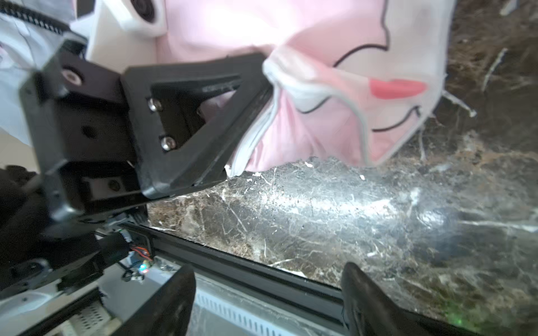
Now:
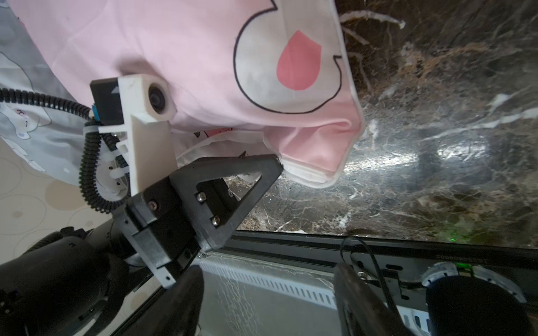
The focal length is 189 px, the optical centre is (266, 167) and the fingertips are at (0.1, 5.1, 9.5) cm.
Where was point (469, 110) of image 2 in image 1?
[513, 209]
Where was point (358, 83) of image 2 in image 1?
[412, 149]
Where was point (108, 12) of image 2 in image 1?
out of view
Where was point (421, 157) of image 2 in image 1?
[455, 237]
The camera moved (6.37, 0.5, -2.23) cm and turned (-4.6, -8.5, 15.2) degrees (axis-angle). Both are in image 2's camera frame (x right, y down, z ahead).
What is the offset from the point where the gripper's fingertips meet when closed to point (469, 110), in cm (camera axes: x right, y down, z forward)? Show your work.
In image 1: (513, 209)
Lens distortion: small
With the camera's turn undone = (513, 209) rotated by (4.6, 8.5, -15.2) degrees = (609, 115)
Parallax in x = 609 − 469 = 140 px
Pixels from centre = 609 − 266 = 343 px
Depth = (focal length × move right − pixels from centre × move ahead) ÷ parallax = (189 × 6.37 − 343 × (-2.23)) ÷ 140 = (1203.93 − (-764.89)) ÷ 140 = 1968.82 ÷ 140 = 14.1 cm
Right of the camera ≈ 15.2 cm
Down from the camera ≈ -4.0 cm
Offset = (right, down, depth) − fingertips = (15.2, -4.0, 14.1) − (0.1, 5.1, 9.5) = (15.1, -9.1, 4.6) cm
If I closed now, would that point be between the fingertips? no
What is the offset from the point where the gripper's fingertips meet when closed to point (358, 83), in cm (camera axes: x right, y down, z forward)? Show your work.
In image 1: (412, 149)
Lens distortion: small
With the camera's turn undone = (412, 149) rotated by (4.6, 8.5, -15.2) degrees = (452, 82)
Parallax in x = 452 − 358 = 94 px
Pixels from centre = 452 − 266 = 186 px
Depth = (focal length × move right − pixels from centre × move ahead) ÷ parallax = (189 × 6.37 − 186 × (-2.23)) ÷ 94 = (1203.93 − (-414.78)) ÷ 94 = 1618.71 ÷ 94 = 17.2 cm
Right of the camera ≈ 8.3 cm
Down from the camera ≈ -7.2 cm
Offset = (right, down, depth) − fingertips = (8.3, -7.2, 17.2) − (0.1, 5.1, 9.5) = (8.2, -12.3, 7.7) cm
If I closed now, would that point be between the fingertips? no
